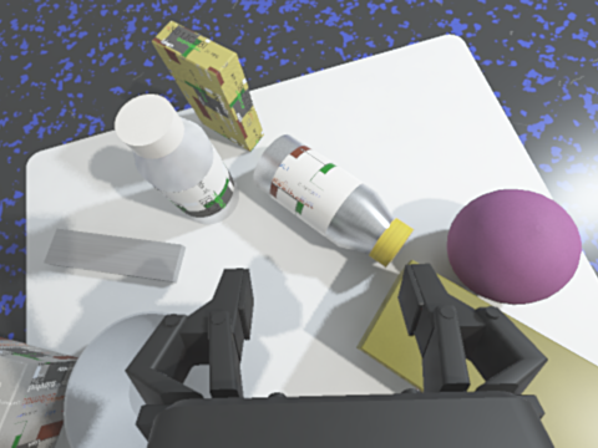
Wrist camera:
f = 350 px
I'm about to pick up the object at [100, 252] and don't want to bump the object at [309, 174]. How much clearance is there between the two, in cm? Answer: 7
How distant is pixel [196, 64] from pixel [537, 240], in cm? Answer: 20
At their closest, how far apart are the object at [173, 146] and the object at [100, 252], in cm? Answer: 2
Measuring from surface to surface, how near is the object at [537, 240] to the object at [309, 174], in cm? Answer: 2
